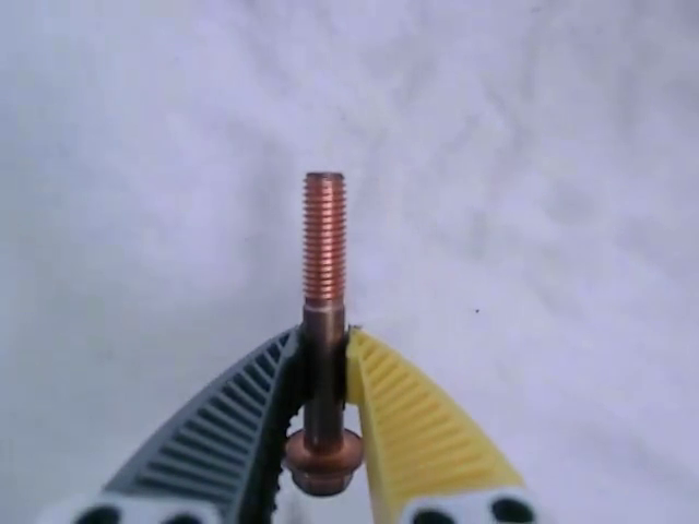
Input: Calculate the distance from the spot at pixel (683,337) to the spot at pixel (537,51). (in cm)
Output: It comes to 9.1 centimetres.
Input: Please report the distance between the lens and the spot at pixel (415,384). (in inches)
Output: Around 4.2 inches.
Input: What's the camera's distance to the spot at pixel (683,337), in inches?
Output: About 5.6 inches from the camera.
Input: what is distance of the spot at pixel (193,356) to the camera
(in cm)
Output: Somewhere near 15.5 centimetres.
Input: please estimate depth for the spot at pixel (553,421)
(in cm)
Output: Roughly 15.3 centimetres.
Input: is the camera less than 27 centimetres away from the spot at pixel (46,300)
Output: Yes.
